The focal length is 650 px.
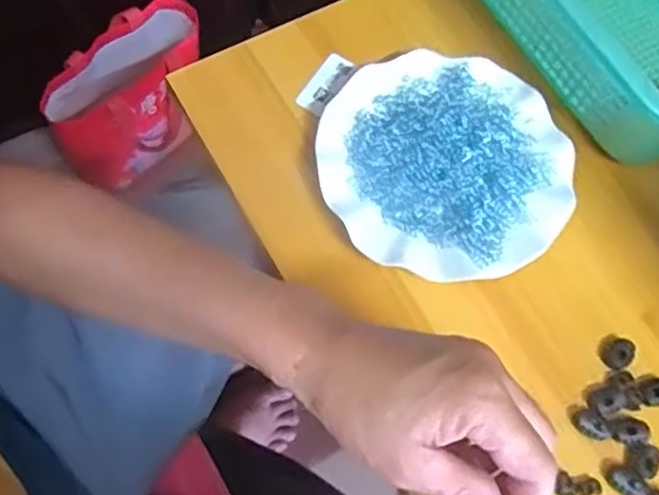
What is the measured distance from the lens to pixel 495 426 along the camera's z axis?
1.013 feet

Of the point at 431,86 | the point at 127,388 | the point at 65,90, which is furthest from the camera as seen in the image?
the point at 65,90

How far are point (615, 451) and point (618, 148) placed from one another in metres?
0.22

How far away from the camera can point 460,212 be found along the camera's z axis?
19.39 inches

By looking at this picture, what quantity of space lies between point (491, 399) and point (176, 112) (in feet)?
2.38

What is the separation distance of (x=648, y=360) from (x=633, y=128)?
16.5cm

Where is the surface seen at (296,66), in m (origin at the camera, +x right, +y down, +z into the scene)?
(-0.029, -0.148, 0.535)

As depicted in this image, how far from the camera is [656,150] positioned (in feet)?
1.70

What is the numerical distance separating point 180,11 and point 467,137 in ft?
1.73

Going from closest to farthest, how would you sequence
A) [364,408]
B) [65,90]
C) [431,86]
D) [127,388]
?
[364,408], [127,388], [431,86], [65,90]

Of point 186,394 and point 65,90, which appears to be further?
point 65,90

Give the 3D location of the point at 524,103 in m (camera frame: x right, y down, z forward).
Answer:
(0.145, -0.111, 0.532)

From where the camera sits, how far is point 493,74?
0.54m

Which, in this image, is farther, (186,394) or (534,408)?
(186,394)

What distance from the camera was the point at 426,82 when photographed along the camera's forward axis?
527 millimetres

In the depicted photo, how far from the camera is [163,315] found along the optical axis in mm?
358

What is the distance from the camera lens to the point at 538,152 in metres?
0.52

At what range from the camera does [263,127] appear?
517 millimetres

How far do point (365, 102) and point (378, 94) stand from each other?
0.043 ft

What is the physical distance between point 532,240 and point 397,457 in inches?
9.11

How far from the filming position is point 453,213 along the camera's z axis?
0.49 meters

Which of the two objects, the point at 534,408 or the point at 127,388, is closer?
the point at 534,408

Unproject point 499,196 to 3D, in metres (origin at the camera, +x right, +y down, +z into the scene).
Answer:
(0.118, -0.038, 0.499)
